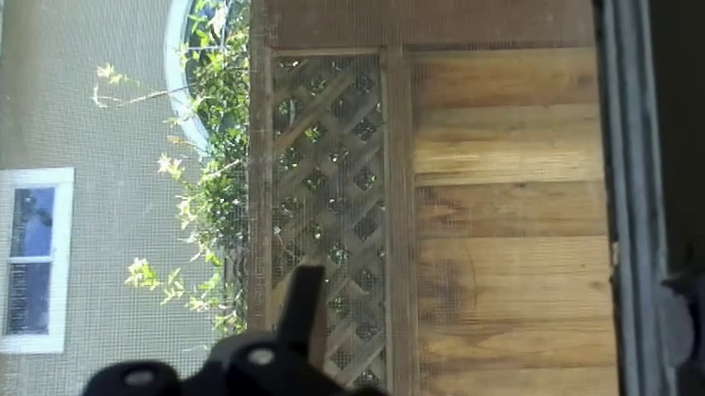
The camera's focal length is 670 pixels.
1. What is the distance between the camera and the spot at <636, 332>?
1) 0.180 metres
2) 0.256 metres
1
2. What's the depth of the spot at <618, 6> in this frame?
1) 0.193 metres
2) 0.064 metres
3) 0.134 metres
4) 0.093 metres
1
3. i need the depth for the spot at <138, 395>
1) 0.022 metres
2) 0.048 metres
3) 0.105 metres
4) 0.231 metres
3
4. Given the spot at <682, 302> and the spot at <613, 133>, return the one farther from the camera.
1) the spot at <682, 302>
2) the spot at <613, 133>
2
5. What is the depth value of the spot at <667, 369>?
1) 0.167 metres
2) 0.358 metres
1
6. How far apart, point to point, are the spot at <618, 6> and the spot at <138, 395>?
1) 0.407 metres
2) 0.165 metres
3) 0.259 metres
2
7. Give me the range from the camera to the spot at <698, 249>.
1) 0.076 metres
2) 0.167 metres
2
